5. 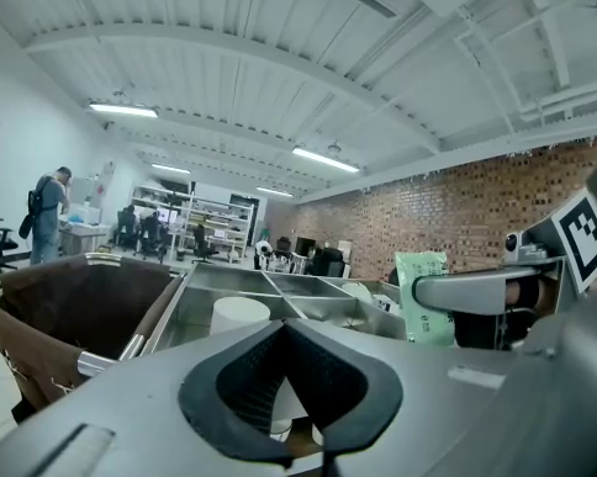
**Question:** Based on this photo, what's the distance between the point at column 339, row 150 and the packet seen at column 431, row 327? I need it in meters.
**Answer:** 2.61 m.

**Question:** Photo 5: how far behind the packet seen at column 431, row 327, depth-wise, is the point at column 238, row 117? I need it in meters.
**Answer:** 2.22 m.

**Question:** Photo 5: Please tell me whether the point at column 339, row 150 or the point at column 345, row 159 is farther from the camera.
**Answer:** The point at column 345, row 159.

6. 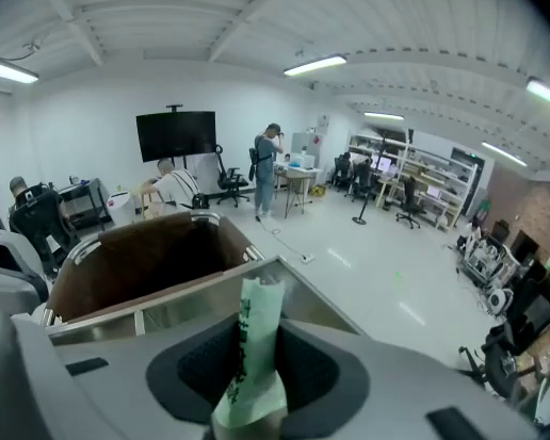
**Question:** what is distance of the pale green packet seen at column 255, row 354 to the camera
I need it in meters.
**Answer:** 0.08 m.

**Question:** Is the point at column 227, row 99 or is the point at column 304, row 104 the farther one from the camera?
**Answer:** The point at column 304, row 104.

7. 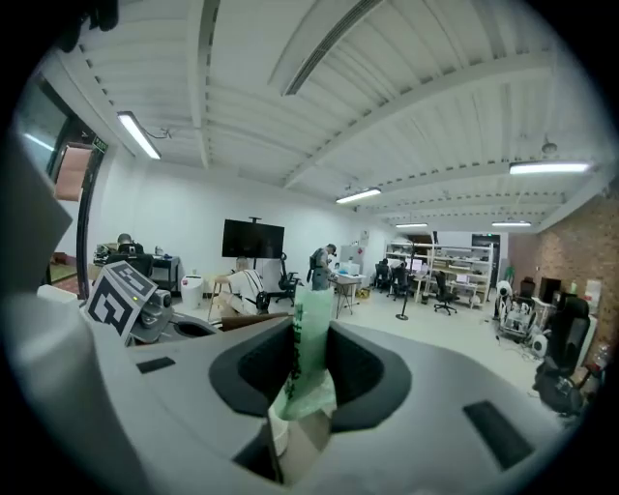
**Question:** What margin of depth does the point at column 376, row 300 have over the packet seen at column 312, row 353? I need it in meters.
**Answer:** 3.53 m.

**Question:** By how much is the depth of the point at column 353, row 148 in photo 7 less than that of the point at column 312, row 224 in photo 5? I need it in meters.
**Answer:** 2.74 m.

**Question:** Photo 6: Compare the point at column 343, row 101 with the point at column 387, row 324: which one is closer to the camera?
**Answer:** The point at column 387, row 324.

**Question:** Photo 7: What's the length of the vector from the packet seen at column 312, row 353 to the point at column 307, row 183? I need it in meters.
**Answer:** 3.63 m.

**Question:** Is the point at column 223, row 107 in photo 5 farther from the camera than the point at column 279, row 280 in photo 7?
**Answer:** No.

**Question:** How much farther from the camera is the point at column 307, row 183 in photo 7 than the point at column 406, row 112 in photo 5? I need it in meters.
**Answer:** 1.58 m.

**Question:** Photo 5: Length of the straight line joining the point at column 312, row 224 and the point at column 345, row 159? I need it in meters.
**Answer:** 1.84 m.

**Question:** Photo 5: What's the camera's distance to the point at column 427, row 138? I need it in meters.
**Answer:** 2.01 m.

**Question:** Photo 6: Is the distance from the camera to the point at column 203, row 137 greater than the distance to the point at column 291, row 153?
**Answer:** No.

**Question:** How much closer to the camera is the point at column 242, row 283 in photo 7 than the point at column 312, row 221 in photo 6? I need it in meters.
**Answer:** 0.78 m.

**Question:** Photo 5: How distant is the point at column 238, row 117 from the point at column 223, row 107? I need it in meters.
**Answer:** 0.29 m.

